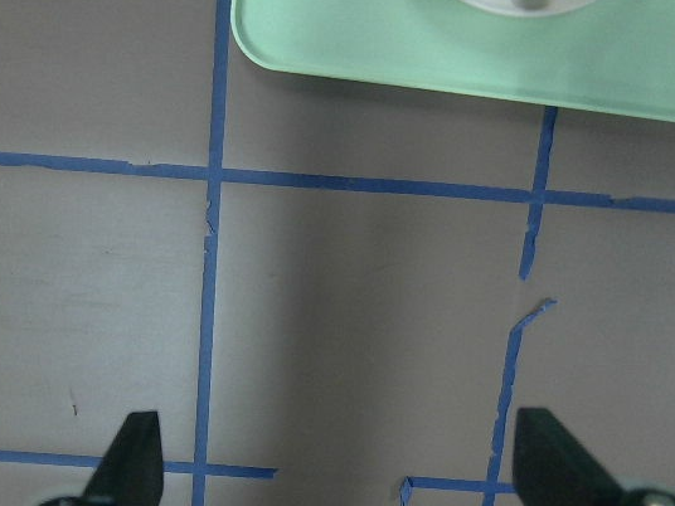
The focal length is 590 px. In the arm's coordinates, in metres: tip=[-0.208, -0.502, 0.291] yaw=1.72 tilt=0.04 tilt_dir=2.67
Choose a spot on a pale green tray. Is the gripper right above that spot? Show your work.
Pale green tray: pixel (608, 57)
Spot straight below the gripper: (309, 266)
Offset right in the picture ≈ 0.210 m
Offset up in the picture ≈ 0.144 m
Picture right, in the arm's axes = (cos(yaw), sin(yaw)) = (cos(1.72), sin(1.72)) = (-0.149, 0.989)
Picture up, in the arm's axes = (-sin(yaw), cos(yaw)) = (-0.989, -0.149)
Move = offset right · picture right + offset up · picture up = 0.210 · (-0.149, 0.989) + 0.144 · (-0.989, -0.149) = (-0.174, 0.186) m
New position = tip + move = (-0.208, -0.502) + (-0.174, 0.186) = (-0.382, -0.316) m
Length of the move = √((-0.174)² + 0.186²) = 0.255 m
Lined up (within 0.02 m)? 0.255 ≥ 0.02, so no
